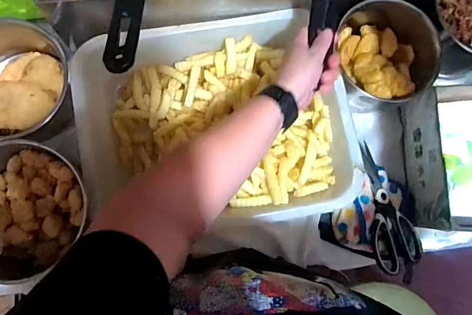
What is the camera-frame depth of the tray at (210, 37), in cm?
56.4
